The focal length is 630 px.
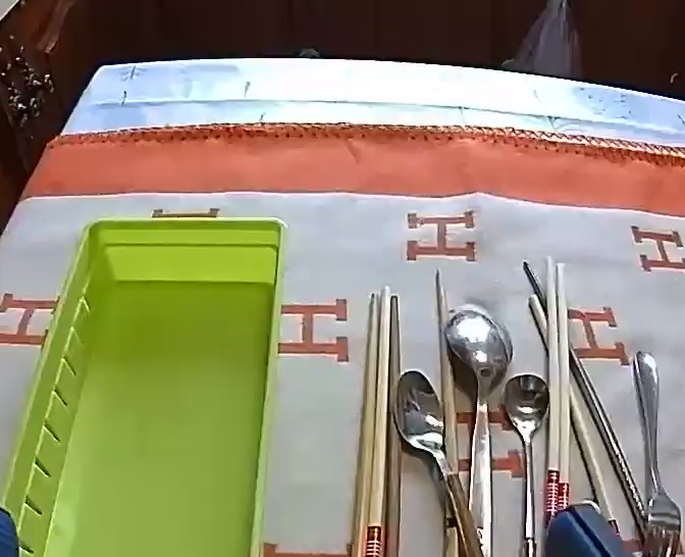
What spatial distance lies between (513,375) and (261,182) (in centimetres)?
22.1

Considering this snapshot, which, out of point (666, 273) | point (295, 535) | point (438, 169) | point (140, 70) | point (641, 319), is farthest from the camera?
point (140, 70)

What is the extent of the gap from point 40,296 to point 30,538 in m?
0.170

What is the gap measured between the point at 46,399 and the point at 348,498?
156mm

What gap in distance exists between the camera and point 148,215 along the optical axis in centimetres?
41.6

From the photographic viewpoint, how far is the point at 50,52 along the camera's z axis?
70.3 cm

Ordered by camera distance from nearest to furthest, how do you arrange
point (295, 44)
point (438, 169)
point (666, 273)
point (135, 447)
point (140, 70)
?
point (135, 447) → point (666, 273) → point (438, 169) → point (140, 70) → point (295, 44)

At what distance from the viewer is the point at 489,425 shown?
321 mm

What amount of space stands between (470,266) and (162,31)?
824 mm

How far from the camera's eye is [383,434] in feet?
1.014

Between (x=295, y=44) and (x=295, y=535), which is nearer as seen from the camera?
(x=295, y=535)

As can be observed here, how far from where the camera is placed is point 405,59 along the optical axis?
105.5 centimetres

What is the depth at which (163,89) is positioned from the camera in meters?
0.539

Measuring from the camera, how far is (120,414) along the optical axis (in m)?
0.310

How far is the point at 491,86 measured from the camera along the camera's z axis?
566 mm

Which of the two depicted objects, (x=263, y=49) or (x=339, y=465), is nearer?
(x=339, y=465)

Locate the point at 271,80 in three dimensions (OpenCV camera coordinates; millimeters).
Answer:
(-62, -182, 552)

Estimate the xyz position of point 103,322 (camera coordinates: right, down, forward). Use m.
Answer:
(-0.140, 0.025, 0.350)

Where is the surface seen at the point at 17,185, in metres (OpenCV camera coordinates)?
(-0.363, -0.112, 0.637)

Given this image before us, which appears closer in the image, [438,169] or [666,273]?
[666,273]

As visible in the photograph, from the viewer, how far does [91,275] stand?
1.120 ft

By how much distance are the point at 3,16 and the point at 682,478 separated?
0.725 metres

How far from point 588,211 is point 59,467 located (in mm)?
393
